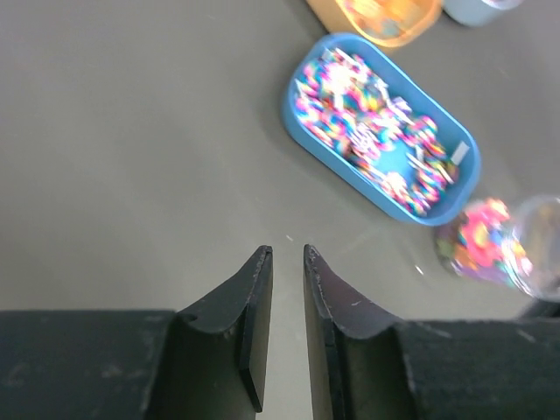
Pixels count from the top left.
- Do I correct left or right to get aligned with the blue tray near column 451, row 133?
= right
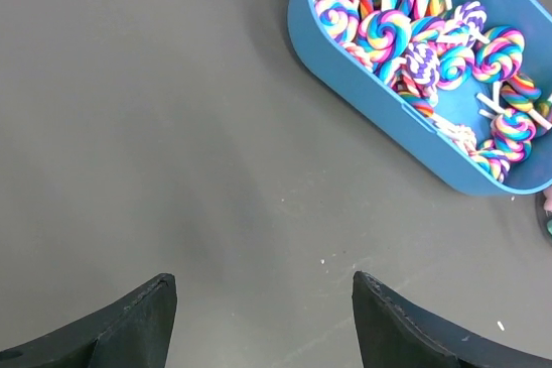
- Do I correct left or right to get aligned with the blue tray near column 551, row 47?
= right
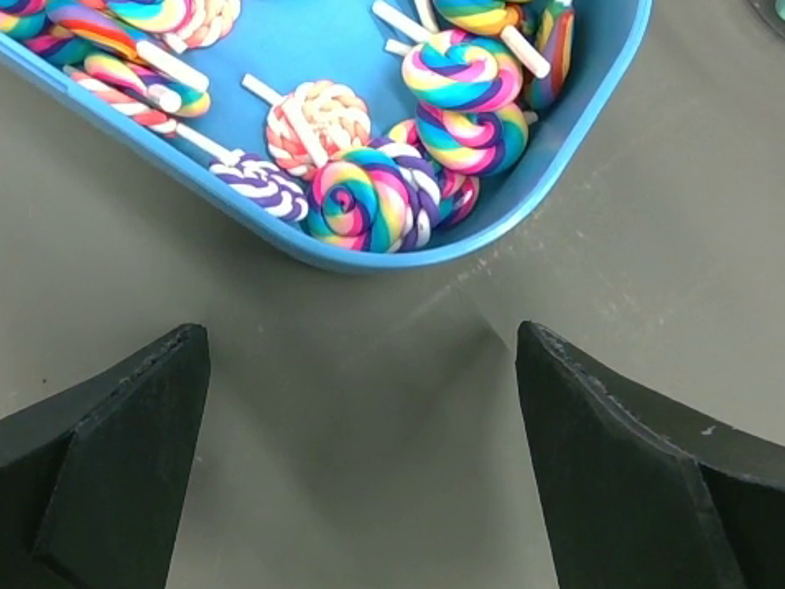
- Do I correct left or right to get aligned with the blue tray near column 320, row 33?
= left
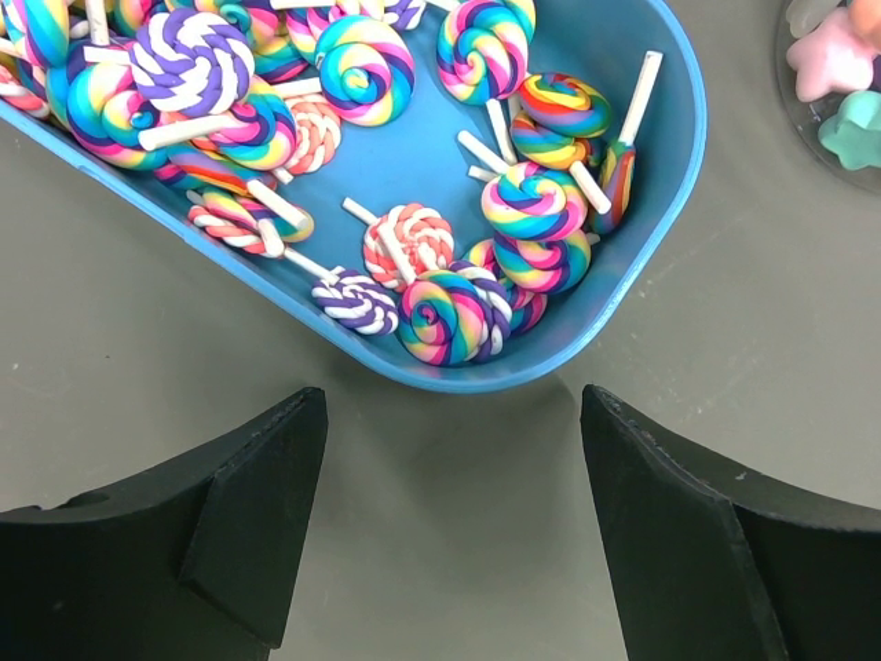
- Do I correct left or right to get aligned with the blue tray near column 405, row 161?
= left
